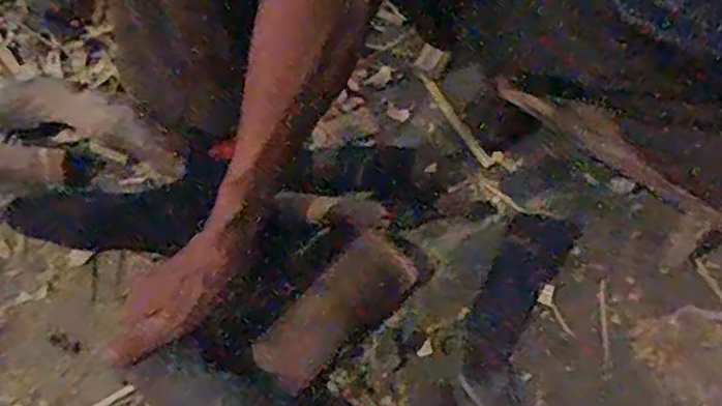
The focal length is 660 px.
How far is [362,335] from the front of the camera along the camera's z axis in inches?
23.15

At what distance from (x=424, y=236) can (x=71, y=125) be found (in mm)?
396

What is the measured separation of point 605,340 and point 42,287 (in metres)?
0.528

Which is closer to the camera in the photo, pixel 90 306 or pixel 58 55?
pixel 90 306

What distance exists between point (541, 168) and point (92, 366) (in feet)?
1.511

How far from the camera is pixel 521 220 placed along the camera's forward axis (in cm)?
62.6

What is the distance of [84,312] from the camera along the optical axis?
2.039ft

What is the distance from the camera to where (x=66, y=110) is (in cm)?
71.4

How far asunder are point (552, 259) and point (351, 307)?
0.191m

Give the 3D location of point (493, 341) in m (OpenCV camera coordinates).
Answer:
(0.117, 0.122, 0.581)

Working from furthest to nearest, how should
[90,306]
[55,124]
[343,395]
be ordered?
1. [55,124]
2. [90,306]
3. [343,395]

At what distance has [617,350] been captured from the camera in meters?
0.572

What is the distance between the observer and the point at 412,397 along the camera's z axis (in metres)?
0.559

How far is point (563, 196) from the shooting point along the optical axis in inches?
24.68

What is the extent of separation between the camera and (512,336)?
58.3 cm

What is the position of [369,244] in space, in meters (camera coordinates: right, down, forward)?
(0.008, 0.040, 0.628)

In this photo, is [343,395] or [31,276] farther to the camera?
[31,276]

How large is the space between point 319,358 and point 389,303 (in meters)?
0.081

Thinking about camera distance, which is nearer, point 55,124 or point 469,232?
point 469,232

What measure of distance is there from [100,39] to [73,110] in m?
0.087

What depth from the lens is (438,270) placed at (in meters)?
0.616

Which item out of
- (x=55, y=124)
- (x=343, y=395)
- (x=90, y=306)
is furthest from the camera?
(x=55, y=124)

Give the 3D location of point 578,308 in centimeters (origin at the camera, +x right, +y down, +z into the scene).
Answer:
(19.5, 9.4, 58.9)
